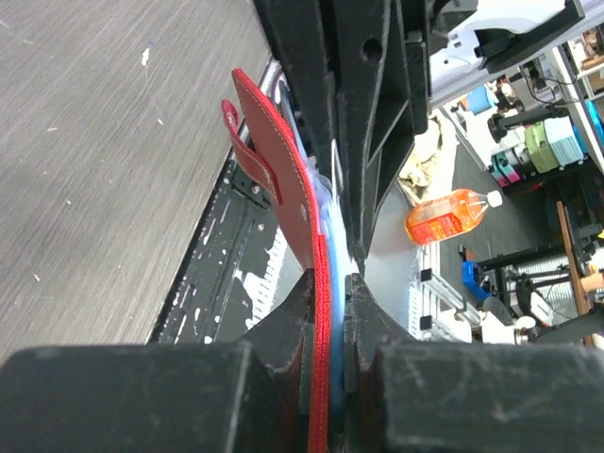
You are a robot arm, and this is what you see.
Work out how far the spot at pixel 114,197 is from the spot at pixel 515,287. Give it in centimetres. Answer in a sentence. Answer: The distance from the spot at pixel 114,197 to the spot at pixel 515,287 is 407.7 cm.
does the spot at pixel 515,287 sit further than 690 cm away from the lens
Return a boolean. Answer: False
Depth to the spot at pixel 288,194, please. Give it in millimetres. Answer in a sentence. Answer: In this image, the depth of the spot at pixel 288,194 is roughly 153 mm.
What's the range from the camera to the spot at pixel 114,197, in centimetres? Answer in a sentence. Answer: Measured from the camera, the spot at pixel 114,197 is 44.7 cm away.
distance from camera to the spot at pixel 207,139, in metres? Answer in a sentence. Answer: In this image, the depth of the spot at pixel 207,139 is roughly 0.565 m.
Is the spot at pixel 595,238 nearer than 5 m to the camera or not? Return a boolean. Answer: True
